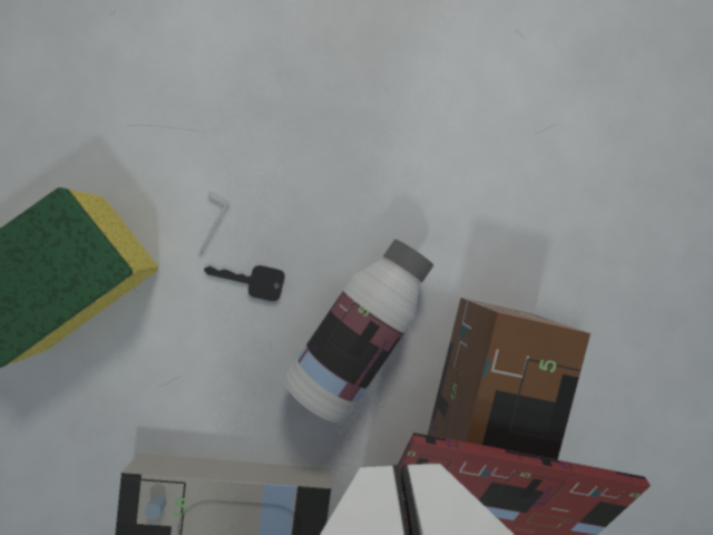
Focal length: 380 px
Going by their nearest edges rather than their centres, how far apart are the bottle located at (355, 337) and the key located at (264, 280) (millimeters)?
34 mm

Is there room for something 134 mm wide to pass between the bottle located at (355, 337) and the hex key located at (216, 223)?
No

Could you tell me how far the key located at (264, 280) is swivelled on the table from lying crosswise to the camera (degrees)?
14 deg

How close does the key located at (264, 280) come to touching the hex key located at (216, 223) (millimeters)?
9 mm

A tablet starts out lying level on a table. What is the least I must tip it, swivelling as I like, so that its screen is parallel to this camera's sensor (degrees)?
6 deg

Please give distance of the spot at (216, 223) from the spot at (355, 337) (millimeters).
119 mm

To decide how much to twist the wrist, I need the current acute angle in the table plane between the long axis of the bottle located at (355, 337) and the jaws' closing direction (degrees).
53 deg

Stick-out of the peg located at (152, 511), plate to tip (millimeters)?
9 mm

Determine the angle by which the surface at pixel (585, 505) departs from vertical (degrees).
63 deg

